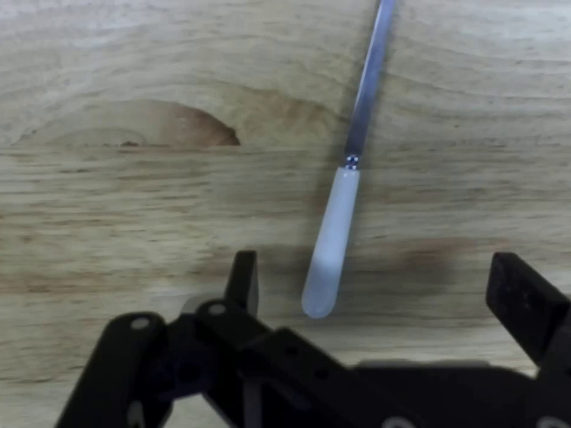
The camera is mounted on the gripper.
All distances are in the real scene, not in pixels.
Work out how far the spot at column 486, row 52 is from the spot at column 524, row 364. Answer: about 137 millimetres
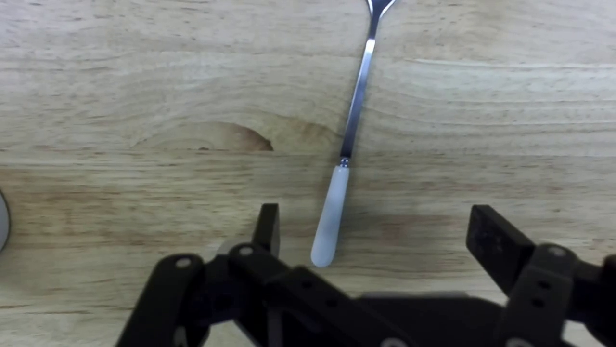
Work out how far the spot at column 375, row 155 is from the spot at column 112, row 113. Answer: about 144 millimetres
